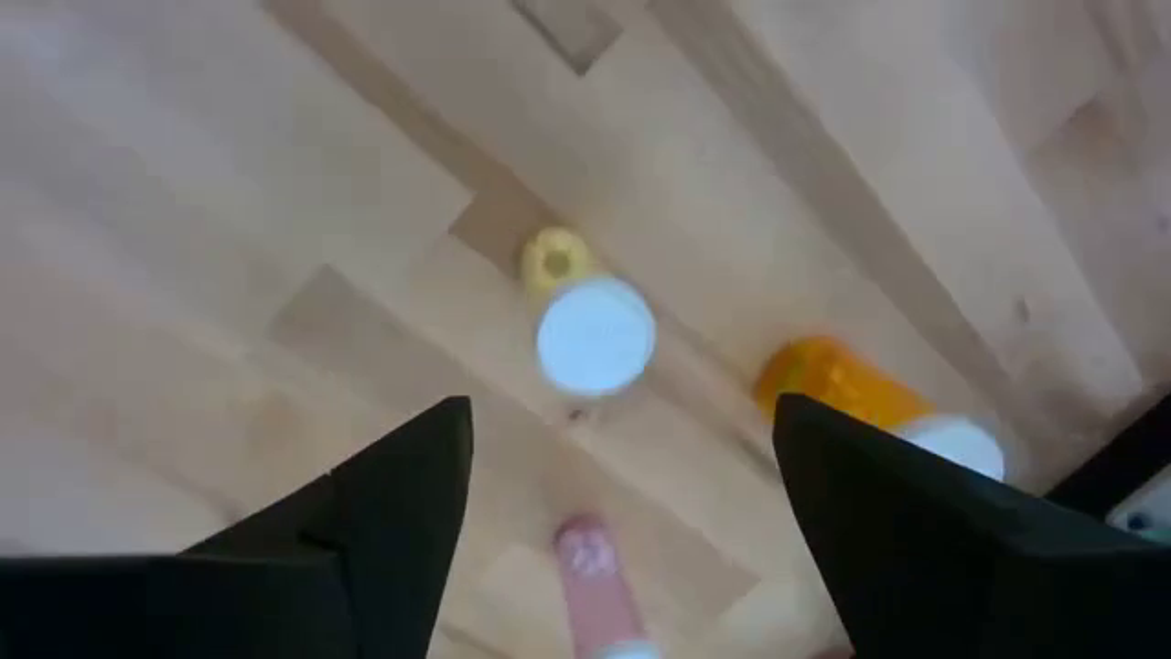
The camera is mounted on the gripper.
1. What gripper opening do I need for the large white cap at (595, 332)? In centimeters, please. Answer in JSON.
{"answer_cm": 2.6}
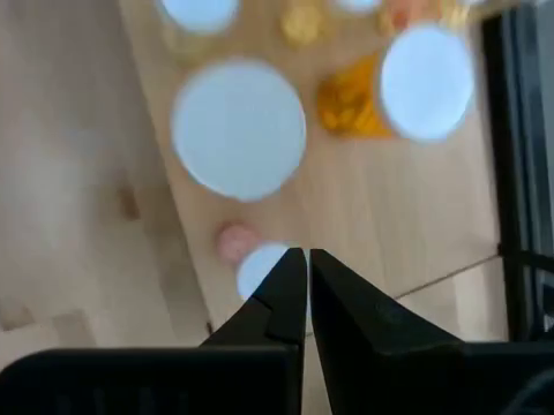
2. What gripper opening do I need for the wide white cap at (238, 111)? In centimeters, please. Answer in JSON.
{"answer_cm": 4.5}
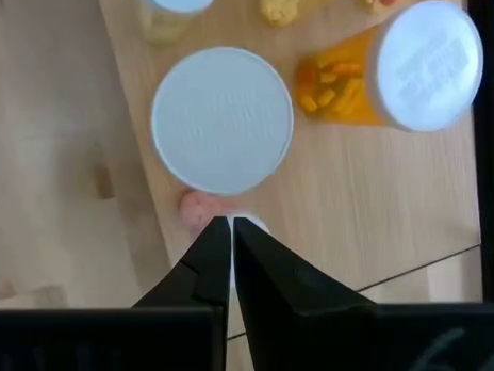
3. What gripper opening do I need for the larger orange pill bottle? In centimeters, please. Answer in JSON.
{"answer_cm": 4.0}
